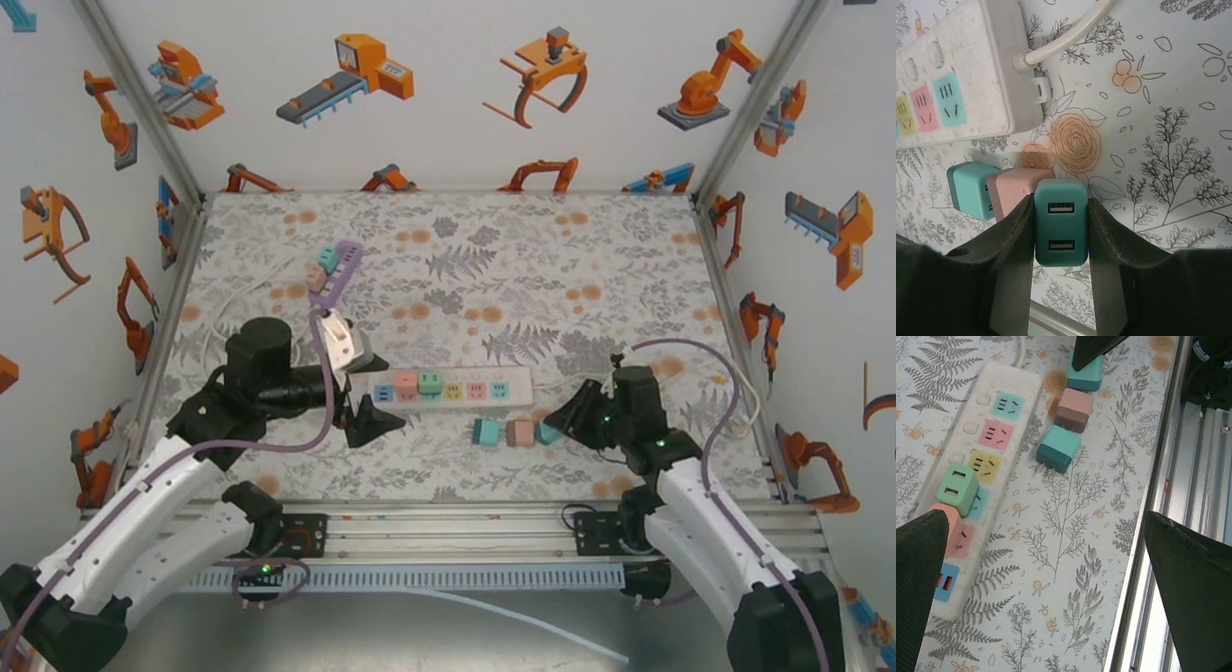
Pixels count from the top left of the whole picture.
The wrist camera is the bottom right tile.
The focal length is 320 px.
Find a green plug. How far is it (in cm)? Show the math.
Pixel: (957, 489)
Opposite edges: (951, 506), (969, 466)
Size in pixels = √((969 − 951)² + (506 − 466)²) = 44 px
True size ≈ 4.1 cm
Depth = focal length × true size / size in pixels = 320 × 4.1 / 44 = 29.8 cm
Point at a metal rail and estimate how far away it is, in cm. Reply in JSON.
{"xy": [1187, 476], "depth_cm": 40.2}
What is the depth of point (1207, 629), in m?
0.089
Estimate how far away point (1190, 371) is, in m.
0.451
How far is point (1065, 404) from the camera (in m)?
0.396
